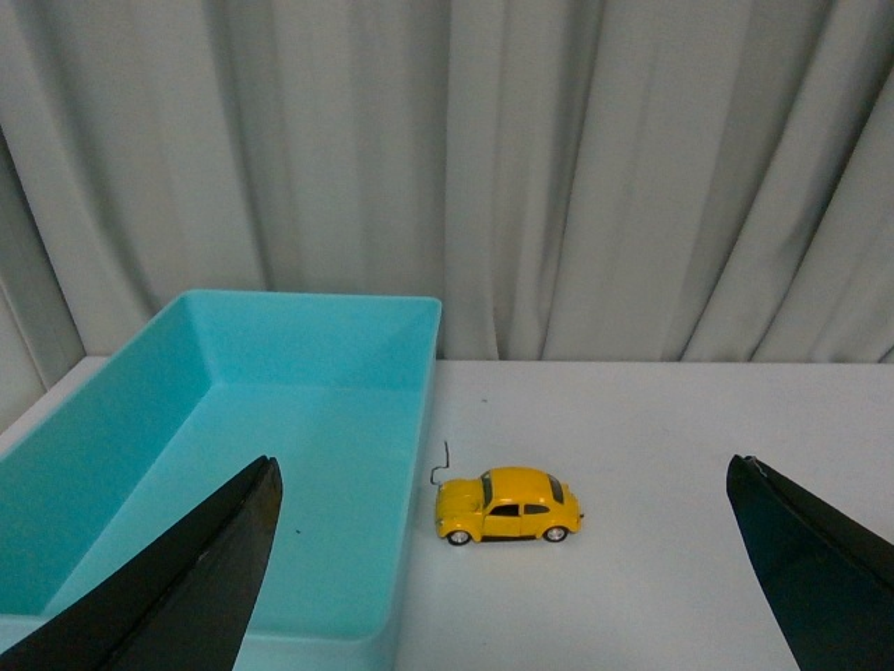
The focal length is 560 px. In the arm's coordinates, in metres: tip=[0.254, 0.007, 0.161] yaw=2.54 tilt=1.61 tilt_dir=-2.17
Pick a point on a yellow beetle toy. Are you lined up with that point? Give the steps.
Yellow beetle toy: at (504, 505)
Spot straight below the gripper: below the image
Gap right in the image ≈ 0.038 m
Gap up in the image ≈ 0.210 m
Image right, in the arm's axes = (cos(yaw), sin(yaw)) = (cos(2.54), sin(2.54)) = (-0.824, 0.566)
Image up, in the arm's axes = (-sin(yaw), cos(yaw)) = (-0.566, -0.824)
Move = gap right * image right + gap up * image up = 0.038 * (-0.824, 0.566) + 0.210 * (-0.566, -0.824) = (-0.150, -0.152) m
Goal = tip + move = (0.254, 0.007) + (-0.150, -0.152) = (0.104, -0.145) m
Length of the move = sqrt((-0.150)^2 + (-0.152)^2) = 0.214 m
Lined up (within 0.02 m)? 0.214 >= 0.02, so no
